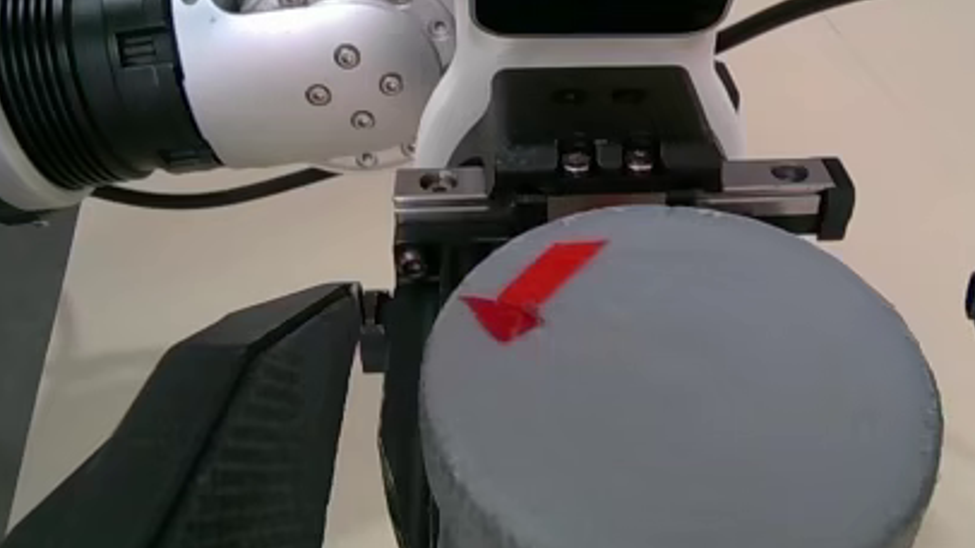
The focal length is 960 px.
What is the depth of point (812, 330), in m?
0.087
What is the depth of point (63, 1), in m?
0.212
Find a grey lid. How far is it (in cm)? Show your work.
Pixel: (690, 467)
Endpoints: (423, 431), (940, 431)
Size in pixels = 940 − 423 = 517 px
Actual size ≈ 4.3 cm
Distance from the camera = focal length × actual size ÷ size in pixels = 960 × 4.3 ÷ 517 = 8.0 cm
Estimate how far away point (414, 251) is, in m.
0.149
